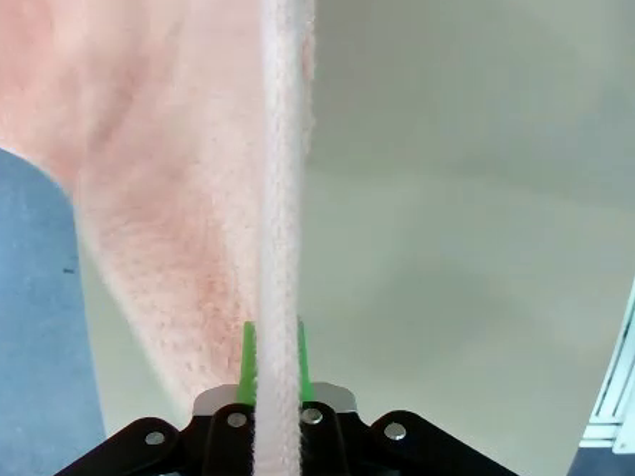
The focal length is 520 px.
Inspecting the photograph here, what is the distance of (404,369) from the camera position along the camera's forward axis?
52.8 centimetres

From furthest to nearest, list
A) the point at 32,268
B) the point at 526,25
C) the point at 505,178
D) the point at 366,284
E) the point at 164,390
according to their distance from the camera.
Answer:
the point at 32,268 > the point at 164,390 > the point at 366,284 > the point at 505,178 > the point at 526,25

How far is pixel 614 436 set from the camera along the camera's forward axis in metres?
0.675

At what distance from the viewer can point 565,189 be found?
17.49 inches

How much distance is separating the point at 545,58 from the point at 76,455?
2224mm

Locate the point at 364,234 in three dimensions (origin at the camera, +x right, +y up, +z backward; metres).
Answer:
(0.045, 0.003, -0.488)

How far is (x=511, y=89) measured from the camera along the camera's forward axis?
425 mm

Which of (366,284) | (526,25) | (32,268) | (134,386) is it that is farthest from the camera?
(32,268)

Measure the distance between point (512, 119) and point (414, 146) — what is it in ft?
0.303

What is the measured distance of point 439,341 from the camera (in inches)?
20.15

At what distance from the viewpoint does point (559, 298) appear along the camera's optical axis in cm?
47.7

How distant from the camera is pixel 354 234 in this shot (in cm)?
49.0

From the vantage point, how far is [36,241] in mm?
1597

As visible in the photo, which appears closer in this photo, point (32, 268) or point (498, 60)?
point (498, 60)

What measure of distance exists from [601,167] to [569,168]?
3.3 centimetres

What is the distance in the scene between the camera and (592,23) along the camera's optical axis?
1.287ft

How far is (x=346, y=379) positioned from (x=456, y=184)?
23.5cm

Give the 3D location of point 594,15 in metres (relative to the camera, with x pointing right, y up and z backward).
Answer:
(0.251, 0.194, -0.390)

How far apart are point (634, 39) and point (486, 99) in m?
0.158

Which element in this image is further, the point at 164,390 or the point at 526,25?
the point at 164,390

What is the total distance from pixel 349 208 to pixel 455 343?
0.577ft

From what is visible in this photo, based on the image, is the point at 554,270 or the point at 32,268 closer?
the point at 554,270

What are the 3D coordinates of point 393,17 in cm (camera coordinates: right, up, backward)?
(6.8, 19.0, -42.2)
